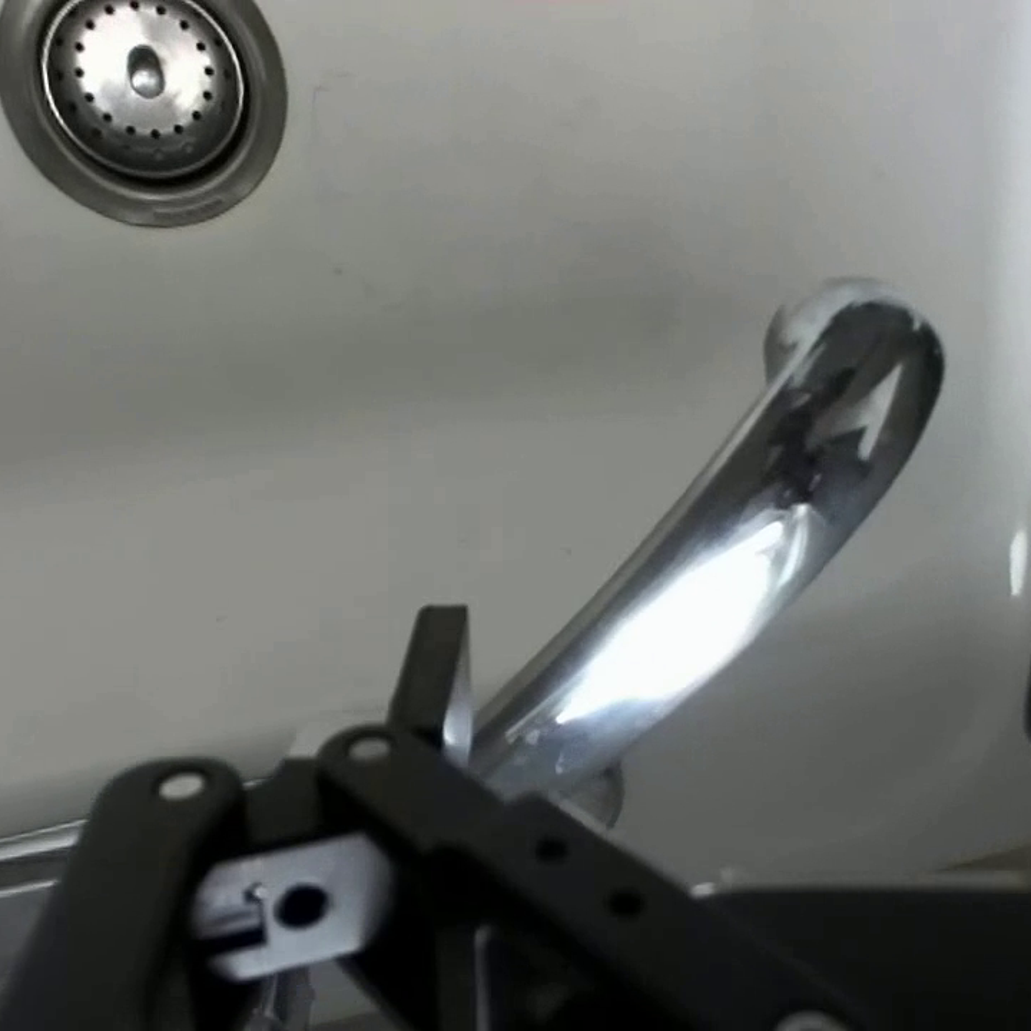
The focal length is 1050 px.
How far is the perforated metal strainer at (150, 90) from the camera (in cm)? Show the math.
Physical span: about 8.0 cm
Endpoints: (45, 90), (245, 90)
Span in the image = 245 - 45 = 200 px
Distance from the camera = focal length * physical span / span in the image = 1050 * 8.0 / 200 = 42.0 cm
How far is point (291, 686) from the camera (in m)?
0.37
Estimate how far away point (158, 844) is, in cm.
9.8
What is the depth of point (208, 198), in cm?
46.0
